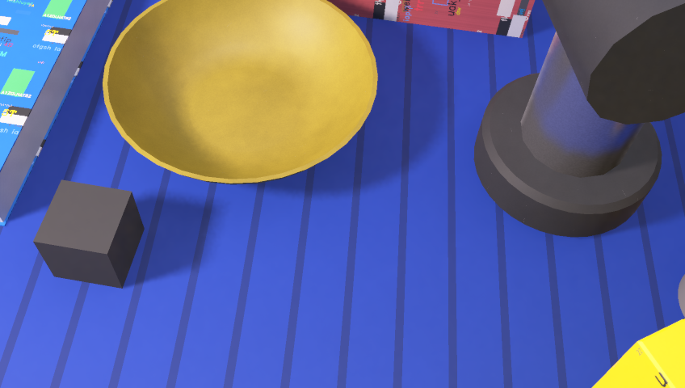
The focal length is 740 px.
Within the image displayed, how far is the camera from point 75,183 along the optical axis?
1.382ft

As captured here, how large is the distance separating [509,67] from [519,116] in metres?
0.084

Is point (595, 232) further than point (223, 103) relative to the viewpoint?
No

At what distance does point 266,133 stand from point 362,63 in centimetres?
8.0

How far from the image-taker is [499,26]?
0.554m

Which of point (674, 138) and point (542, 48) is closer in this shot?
point (674, 138)

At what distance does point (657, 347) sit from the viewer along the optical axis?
7.99 inches

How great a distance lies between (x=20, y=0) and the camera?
20.22 inches

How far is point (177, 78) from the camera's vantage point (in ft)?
1.683

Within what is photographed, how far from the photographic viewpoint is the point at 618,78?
349mm

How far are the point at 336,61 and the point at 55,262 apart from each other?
0.741 ft

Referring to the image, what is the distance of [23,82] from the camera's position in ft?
1.551

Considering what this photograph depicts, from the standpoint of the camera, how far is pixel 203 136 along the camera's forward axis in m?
0.491

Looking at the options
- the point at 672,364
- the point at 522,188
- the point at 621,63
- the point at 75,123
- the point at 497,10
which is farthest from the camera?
the point at 497,10

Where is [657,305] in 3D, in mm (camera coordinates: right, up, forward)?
(188, -67, 442)

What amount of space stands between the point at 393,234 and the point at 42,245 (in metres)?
0.204

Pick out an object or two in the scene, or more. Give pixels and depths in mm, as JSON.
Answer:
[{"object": "cube", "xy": [90, 234], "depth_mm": 404}, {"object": "bowl", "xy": [240, 86], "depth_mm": 516}]

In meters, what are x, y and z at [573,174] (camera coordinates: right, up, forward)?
(0.140, 0.012, 0.447)
